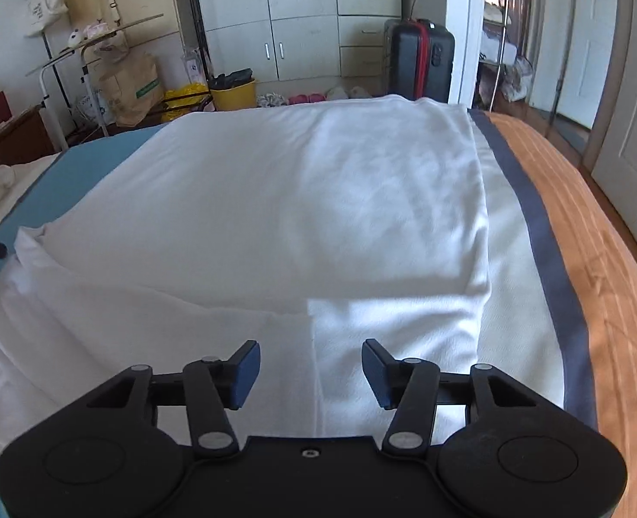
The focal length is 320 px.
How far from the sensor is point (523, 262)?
23.4 cm

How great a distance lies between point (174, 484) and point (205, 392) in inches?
1.37

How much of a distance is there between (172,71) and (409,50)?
1.439 m

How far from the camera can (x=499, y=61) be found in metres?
1.138

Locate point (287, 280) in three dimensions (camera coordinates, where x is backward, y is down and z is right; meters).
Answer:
(-0.233, 0.015, -0.022)

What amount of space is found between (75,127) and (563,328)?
2388mm

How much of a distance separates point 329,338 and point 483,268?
13.1cm

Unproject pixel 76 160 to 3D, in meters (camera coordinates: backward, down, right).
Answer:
(-0.507, -0.212, -0.495)

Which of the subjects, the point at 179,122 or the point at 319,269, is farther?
the point at 179,122

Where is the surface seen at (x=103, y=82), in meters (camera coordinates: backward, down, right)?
(-1.194, -0.915, -1.081)

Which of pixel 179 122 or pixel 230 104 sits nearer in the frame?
pixel 179 122

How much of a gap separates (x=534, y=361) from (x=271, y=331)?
0.591 feet

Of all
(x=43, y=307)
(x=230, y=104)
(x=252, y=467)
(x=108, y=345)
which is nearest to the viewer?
(x=252, y=467)

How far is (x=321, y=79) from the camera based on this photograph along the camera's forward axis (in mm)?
1669

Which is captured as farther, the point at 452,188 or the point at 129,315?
the point at 452,188

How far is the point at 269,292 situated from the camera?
226mm

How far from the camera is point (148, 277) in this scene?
0.246 m

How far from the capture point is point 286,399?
17.2cm

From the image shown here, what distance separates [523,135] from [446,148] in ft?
0.597

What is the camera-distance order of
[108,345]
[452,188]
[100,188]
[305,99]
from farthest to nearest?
[305,99], [100,188], [452,188], [108,345]

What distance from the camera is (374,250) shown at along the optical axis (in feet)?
0.815

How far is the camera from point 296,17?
1387 mm

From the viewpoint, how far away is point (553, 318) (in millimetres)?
195
